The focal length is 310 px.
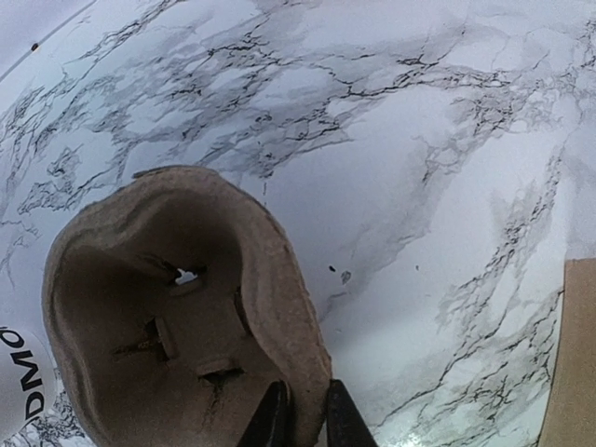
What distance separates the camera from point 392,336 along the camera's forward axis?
136 millimetres

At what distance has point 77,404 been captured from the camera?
86mm

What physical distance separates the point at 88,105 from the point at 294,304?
0.194 meters

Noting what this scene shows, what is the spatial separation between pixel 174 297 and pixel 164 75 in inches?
5.12

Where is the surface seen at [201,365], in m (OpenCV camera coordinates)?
(-0.048, 0.064, 0.133)

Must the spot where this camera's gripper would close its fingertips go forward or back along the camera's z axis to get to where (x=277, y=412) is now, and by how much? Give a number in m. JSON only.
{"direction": "back", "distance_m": 0.020}

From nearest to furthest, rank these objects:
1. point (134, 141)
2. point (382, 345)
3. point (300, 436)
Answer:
point (300, 436)
point (382, 345)
point (134, 141)

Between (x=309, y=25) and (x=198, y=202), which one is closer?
(x=198, y=202)

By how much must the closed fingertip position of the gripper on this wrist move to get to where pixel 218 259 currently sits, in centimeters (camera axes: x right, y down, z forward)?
(-3.8, -4.0, 4.0)

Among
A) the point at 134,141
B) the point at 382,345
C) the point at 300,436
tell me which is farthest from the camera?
the point at 134,141

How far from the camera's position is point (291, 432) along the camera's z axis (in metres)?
0.078

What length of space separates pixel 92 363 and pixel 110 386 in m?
0.012

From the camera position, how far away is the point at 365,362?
0.445ft

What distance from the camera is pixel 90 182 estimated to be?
0.519 feet

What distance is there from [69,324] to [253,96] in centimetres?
13.9

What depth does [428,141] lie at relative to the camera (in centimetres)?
14.6

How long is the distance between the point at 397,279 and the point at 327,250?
35 millimetres

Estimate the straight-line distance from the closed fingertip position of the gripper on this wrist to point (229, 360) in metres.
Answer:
0.054

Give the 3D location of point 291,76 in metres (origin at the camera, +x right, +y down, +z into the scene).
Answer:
(-0.007, -0.082, 0.156)

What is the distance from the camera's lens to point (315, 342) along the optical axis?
8.4 cm

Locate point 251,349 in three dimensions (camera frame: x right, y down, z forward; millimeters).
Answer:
(-23, 54, 133)

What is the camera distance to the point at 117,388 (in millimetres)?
102

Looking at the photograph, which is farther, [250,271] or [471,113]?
[471,113]

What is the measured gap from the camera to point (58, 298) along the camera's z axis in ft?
0.301

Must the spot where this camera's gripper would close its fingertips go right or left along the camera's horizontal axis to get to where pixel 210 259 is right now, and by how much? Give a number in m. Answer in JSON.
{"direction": "left", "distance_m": 0.041}

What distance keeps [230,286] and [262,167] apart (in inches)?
2.31

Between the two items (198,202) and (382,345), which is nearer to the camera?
(198,202)
